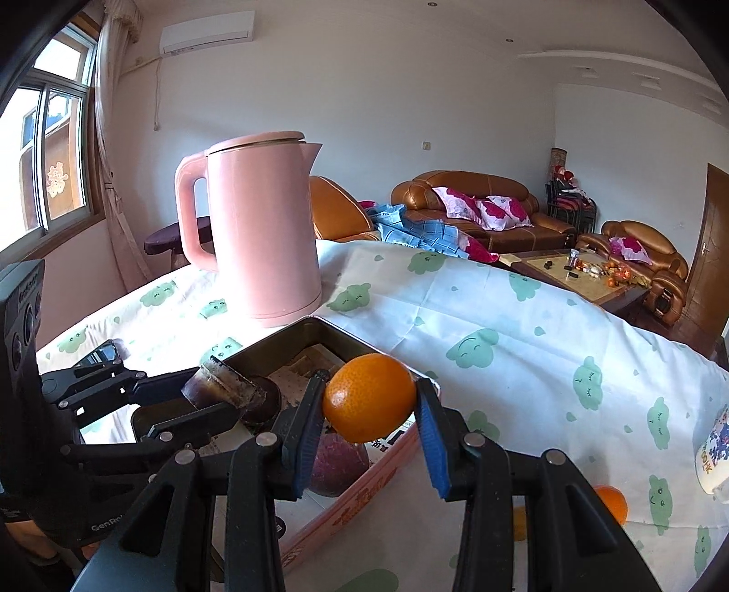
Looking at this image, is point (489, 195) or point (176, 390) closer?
point (176, 390)

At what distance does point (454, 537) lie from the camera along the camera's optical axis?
5.19 inches

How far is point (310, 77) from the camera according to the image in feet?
5.606

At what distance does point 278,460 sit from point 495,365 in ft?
0.829

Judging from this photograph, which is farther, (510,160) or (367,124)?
(510,160)

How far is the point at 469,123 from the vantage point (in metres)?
2.450

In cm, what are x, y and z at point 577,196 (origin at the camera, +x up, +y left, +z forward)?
(155.3, -276.1, 267.3)

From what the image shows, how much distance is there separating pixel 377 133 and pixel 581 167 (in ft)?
10.175

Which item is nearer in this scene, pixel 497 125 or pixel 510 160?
pixel 497 125

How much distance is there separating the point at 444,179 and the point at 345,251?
8.130ft

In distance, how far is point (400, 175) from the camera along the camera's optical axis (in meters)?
2.495

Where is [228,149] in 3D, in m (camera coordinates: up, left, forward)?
(0.171, 0.145, 0.229)

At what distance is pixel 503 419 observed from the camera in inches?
8.41

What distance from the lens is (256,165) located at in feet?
0.793

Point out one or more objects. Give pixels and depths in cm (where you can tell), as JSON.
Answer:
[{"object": "white mug", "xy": [716, 455]}, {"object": "orange", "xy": [369, 397], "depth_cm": 10.0}]

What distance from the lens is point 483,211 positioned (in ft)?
7.433

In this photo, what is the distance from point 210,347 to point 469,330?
0.303 m

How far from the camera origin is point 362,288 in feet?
1.252
